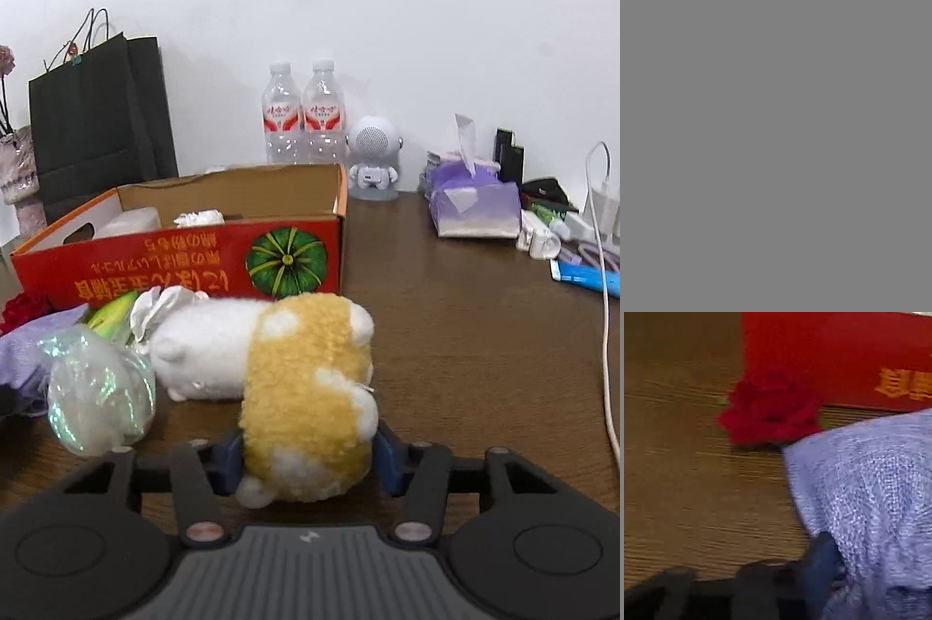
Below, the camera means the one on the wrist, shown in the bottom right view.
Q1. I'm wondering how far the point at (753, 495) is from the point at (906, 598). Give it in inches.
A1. Estimated: 4.2 inches.

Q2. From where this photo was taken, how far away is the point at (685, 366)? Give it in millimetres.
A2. Close to 325 millimetres.

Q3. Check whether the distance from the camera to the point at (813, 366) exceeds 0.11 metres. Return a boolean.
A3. True

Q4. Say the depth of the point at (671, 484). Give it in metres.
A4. It's about 0.227 metres away.

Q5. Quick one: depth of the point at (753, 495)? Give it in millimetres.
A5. It's roughly 220 millimetres from the lens.

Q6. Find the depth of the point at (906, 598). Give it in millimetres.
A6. It's roughly 131 millimetres from the lens.

